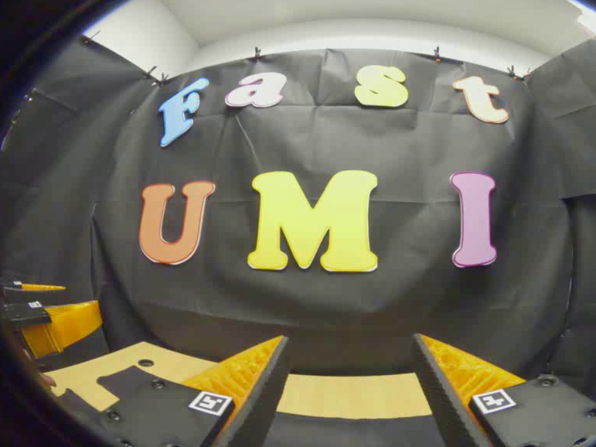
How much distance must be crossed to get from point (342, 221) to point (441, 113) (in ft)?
1.77

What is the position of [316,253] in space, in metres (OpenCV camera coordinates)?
(0.046, 0.086, 0.624)

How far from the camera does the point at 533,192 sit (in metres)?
0.52

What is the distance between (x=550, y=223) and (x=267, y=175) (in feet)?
3.03

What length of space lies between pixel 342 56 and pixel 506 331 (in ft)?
4.10

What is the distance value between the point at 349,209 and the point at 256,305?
1.246 feet

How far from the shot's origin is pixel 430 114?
2.133 ft

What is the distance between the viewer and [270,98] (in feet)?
2.45

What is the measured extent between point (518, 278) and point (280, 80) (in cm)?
109.4

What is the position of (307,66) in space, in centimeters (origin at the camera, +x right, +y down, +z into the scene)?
(-0.4, -66.3, 75.6)

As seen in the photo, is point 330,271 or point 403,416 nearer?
point 403,416

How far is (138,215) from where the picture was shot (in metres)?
0.73

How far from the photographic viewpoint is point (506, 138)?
55.5 centimetres

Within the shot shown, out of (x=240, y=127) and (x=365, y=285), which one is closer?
(x=365, y=285)

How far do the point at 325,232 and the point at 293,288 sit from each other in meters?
0.18

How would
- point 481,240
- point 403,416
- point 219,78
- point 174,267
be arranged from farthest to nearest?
point 219,78 → point 174,267 → point 481,240 → point 403,416

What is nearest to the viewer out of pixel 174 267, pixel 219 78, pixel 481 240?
pixel 481 240

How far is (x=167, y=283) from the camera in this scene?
27.51 inches

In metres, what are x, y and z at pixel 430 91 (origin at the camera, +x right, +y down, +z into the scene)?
(0.430, -0.546, 0.669)

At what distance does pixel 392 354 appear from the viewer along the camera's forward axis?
1.805ft

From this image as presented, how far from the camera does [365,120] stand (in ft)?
2.22

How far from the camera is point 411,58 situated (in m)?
0.71

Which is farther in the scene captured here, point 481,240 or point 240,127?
point 240,127
